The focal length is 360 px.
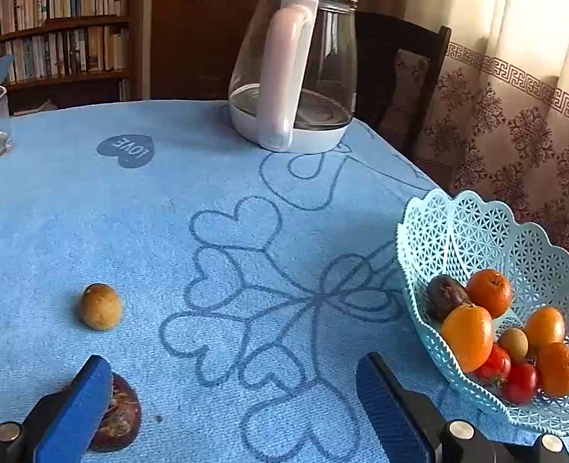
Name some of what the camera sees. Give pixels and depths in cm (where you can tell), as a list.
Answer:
- glass kettle (296,71)
- dark brown fruit (120,418): 12.8 cm
- small tan fruit (101,306): 17.0 cm
- dark chair (399,77): 108.4 cm
- light blue lattice basket (474,233): 28.8 cm

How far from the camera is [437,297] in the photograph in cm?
22.1

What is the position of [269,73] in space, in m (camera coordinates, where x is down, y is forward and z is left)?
(-0.141, 0.294, 0.010)

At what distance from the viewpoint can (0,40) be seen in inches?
41.39

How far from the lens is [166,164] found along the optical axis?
327 mm

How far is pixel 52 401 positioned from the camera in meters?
0.071

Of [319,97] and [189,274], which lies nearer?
[189,274]

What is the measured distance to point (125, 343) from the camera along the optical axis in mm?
177

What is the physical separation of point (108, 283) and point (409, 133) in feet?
3.404

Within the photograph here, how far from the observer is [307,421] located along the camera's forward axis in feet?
0.536

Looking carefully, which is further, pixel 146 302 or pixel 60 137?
pixel 60 137

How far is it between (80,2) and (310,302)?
64.37 inches

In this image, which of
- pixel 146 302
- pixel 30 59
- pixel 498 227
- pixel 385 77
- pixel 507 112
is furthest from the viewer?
pixel 30 59

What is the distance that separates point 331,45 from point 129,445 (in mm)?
398

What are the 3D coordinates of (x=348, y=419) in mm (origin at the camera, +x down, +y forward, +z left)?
(98, 168, -37)

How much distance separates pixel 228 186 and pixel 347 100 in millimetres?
188

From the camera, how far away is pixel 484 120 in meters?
0.780

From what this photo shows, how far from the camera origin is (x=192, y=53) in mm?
1565
